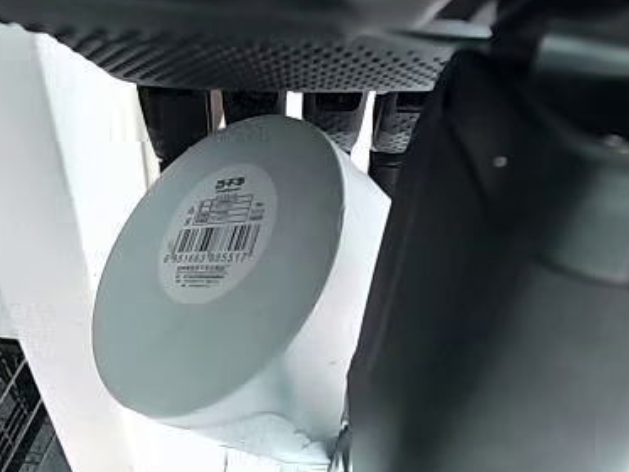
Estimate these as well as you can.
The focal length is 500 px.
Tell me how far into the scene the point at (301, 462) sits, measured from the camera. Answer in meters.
The distance between the lens and the point at (301, 462) is 0.096 m.

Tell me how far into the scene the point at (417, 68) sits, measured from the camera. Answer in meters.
The distance between the lens and the point at (417, 68) is 0.088 m.

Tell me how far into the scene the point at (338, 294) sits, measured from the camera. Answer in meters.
The distance between the lens and the point at (338, 294) is 0.081 m.

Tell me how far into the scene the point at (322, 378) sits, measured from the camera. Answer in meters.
The distance between the lens and the point at (322, 378) is 0.083 m.

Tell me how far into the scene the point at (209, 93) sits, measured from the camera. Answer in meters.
The distance between the lens and the point at (209, 93) is 0.124 m.

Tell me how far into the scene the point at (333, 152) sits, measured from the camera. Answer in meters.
The distance between the lens and the point at (333, 152) is 0.094 m.

